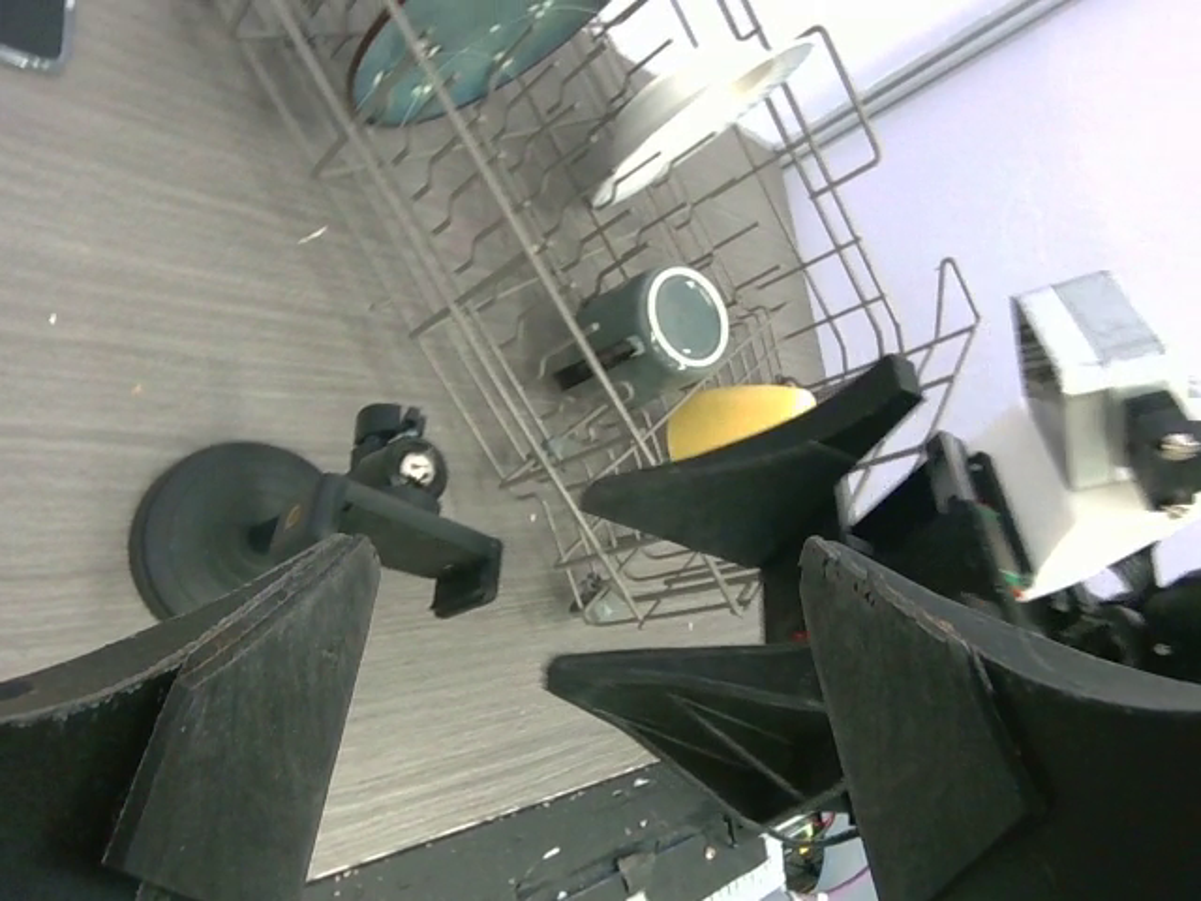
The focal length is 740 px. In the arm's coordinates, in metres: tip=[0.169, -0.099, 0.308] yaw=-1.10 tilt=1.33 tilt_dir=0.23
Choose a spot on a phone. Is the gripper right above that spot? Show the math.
Phone: pixel (40, 45)
Going straight down, the gripper lands at: (161, 653)
Error right in the image ≈ -0.112 m
Error up in the image ≈ 0.295 m
Image right, in the arm's axes = (cos(yaw), sin(yaw)) = (cos(-1.10), sin(-1.10)) = (0.454, -0.891)
Image up, in the arm's axes = (-sin(yaw), cos(yaw)) = (0.891, 0.454)
Move = error right * image right + error up * image up = -0.112 * (0.454, -0.891) + 0.295 * (0.891, 0.454) = (0.212, 0.234) m
Target = tip + move = (0.169, -0.099) + (0.212, 0.234) = (0.381, 0.135) m
Distance to move = sqrt(0.212^2 + 0.234^2) = 0.316 m
Lined up (within 0.02 m)? 0.316 >= 0.02, so no
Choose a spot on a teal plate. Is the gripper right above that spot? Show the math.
Teal plate: pixel (473, 36)
Going straight down, the gripper lands at: (161, 653)
Error right in the image ≈ 0.086 m
Error up in the image ≈ 0.388 m
Image right, in the arm's axes = (cos(yaw), sin(yaw)) = (cos(-1.10), sin(-1.10)) = (0.454, -0.891)
Image up, in the arm's axes = (-sin(yaw), cos(yaw)) = (0.891, 0.454)
Move = error right * image right + error up * image up = 0.086 * (0.454, -0.891) + 0.388 * (0.891, 0.454) = (0.385, 0.100) m
Target = tip + move = (0.169, -0.099) + (0.385, 0.100) = (0.554, 0.001) m
Distance to move = sqrt(0.385^2 + 0.100^2) = 0.398 m
Lined up (within 0.02 m)? 0.398 >= 0.02, so no
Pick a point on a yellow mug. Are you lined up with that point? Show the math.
Yellow mug: pixel (715, 417)
Going straight down, the gripper lands at: (161, 653)
Error right in the image ≈ 0.326 m
Error up in the image ≈ 0.190 m
Image right, in the arm's axes = (cos(yaw), sin(yaw)) = (cos(-1.10), sin(-1.10)) = (0.454, -0.891)
Image up, in the arm's axes = (-sin(yaw), cos(yaw)) = (0.891, 0.454)
Move = error right * image right + error up * image up = 0.326 * (0.454, -0.891) + 0.190 * (0.891, 0.454) = (0.317, -0.204) m
Target = tip + move = (0.169, -0.099) + (0.317, -0.204) = (0.486, -0.303) m
Distance to move = sqrt(0.317^2 + (-0.204)^2) = 0.377 m
Lined up (within 0.02 m)? 0.377 >= 0.02, so no
